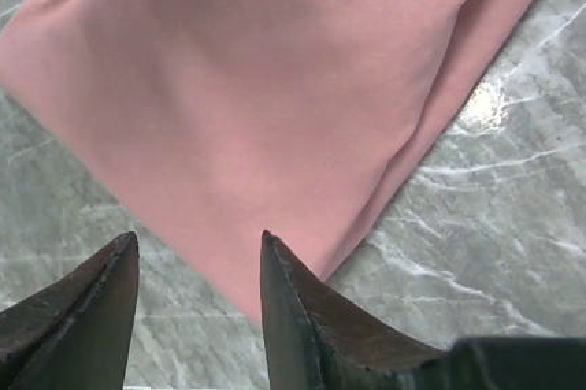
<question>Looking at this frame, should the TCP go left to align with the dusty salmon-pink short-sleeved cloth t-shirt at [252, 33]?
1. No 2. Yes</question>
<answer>1.</answer>
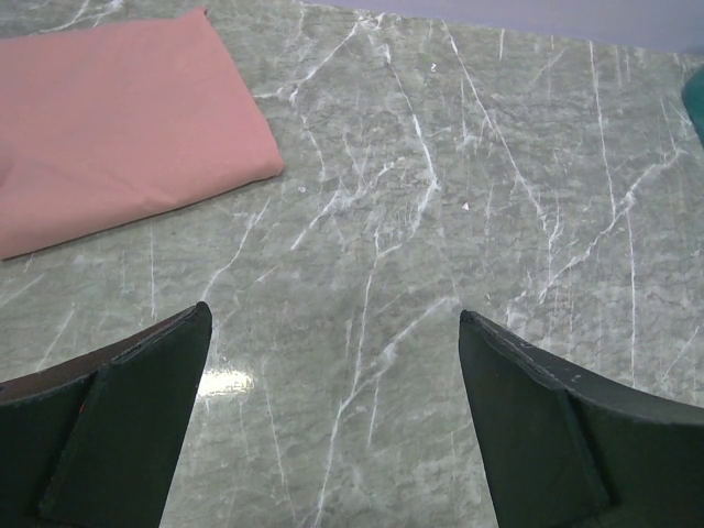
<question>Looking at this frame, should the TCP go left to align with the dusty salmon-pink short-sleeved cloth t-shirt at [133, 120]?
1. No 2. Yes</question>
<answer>2.</answer>
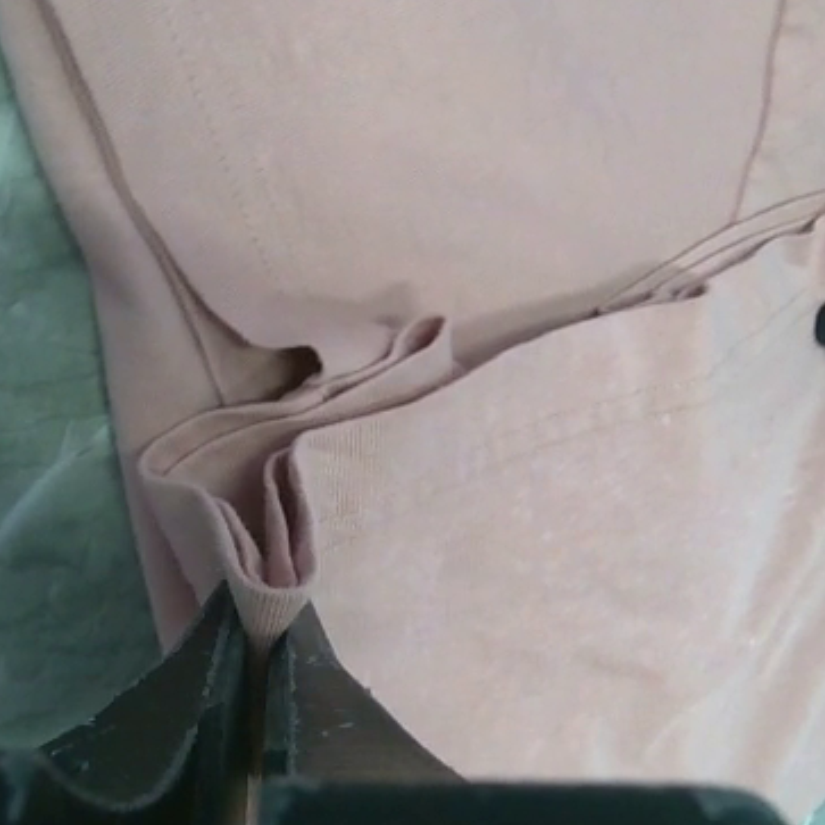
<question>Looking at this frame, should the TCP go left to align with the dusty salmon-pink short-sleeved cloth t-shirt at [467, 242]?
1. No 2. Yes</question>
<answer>1.</answer>
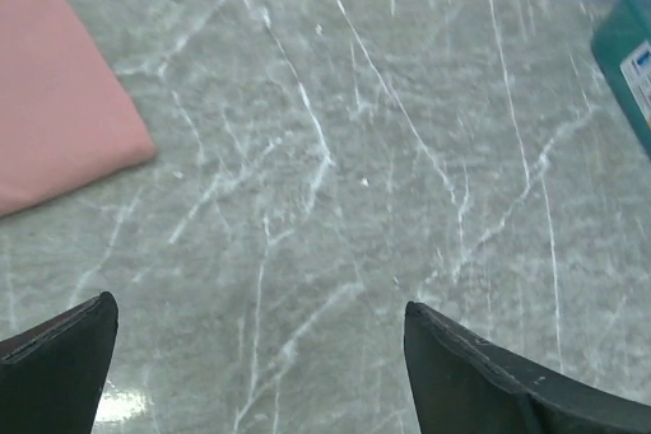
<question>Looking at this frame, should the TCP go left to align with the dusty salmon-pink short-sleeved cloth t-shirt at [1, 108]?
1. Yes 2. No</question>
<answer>1.</answer>
